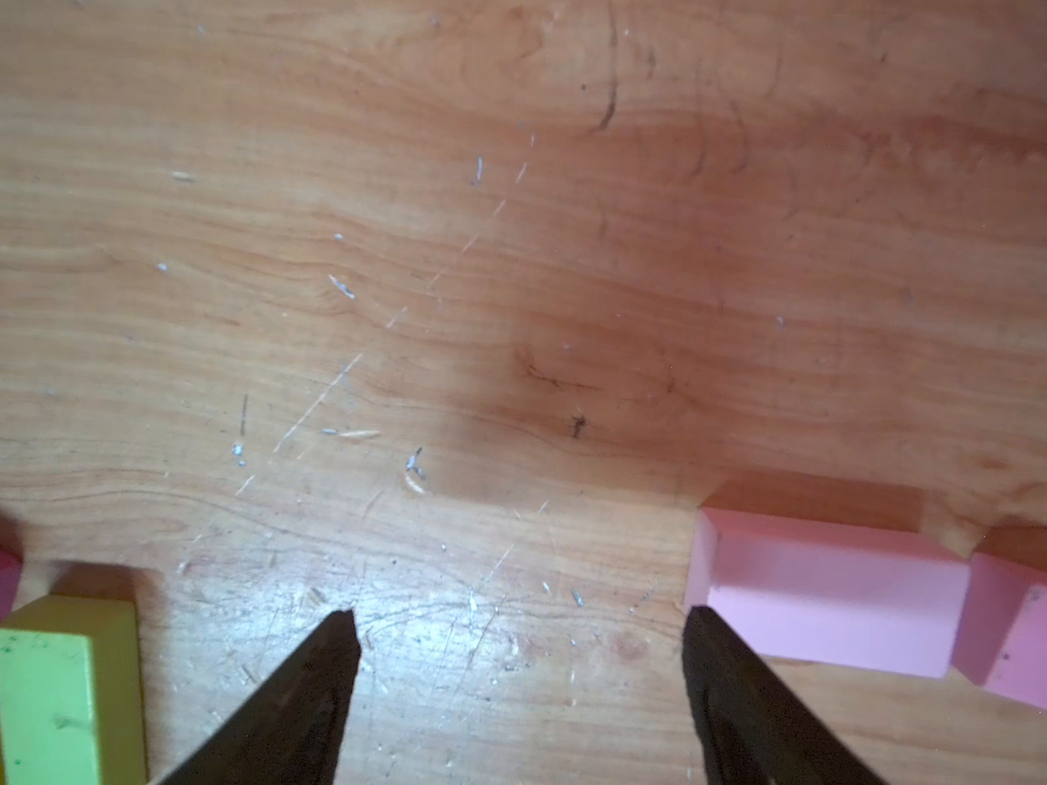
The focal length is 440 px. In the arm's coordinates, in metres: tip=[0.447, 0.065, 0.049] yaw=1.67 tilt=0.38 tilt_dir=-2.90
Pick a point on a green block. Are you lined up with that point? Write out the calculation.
Green block: pixel (66, 644)
Where the gripper would land: (532, 560)
Gap right in the picture: about -0.131 m
Gap up in the picture: about -0.021 m
Picture right, in the arm's axes = (cos(yaw), sin(yaw)) = (cos(1.67), sin(1.67)) = (-0.099, 0.995)
Picture up, in the arm's axes = (-sin(yaw), cos(yaw)) = (-0.995, -0.099)
Move = gap right * picture right + gap up * picture up = -0.131 * (-0.099, 0.995) + (-0.021) * (-0.995, -0.099) = (0.034, -0.128) m
New position = tip + move = (0.447, 0.065) + (0.034, -0.128) = (0.481, -0.063) m
Length of the move = sqrt(0.034^2 + (-0.128)^2) = 0.132 m
Lined up (within 0.02 m)? 0.132 >= 0.02, so no
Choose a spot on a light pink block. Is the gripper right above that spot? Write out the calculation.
Light pink block: pixel (825, 593)
Where the gripper would land: (532, 560)
Gap right in the picture: about 0.072 m
Gap up in the picture: about 0.003 m
Picture right, in the arm's axes = (cos(yaw), sin(yaw)) = (cos(1.67), sin(1.67)) = (-0.099, 0.995)
Picture up, in the arm's axes = (-sin(yaw), cos(yaw)) = (-0.995, -0.099)
Move = gap right * picture right + gap up * picture up = 0.072 * (-0.099, 0.995) + 0.003 * (-0.995, -0.099) = (-0.010, 0.071) m
New position = tip + move = (0.447, 0.065) + (-0.010, 0.071) = (0.437, 0.136) m
Length of the move = sqrt((-0.010)^2 + 0.071^2) = 0.072 m
Lined up (within 0.02 m)? 0.072 >= 0.02, so no
